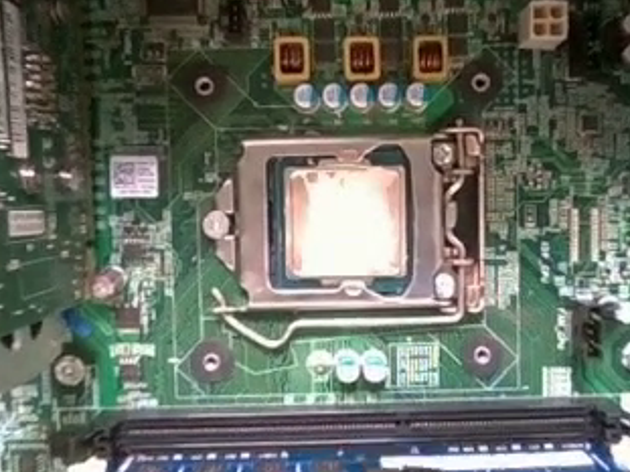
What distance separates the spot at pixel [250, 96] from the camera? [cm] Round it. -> 22
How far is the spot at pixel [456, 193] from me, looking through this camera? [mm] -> 217
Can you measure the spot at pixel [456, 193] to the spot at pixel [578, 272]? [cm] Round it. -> 4
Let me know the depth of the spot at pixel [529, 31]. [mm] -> 207
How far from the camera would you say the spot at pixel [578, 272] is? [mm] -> 220
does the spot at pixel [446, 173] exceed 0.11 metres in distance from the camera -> yes
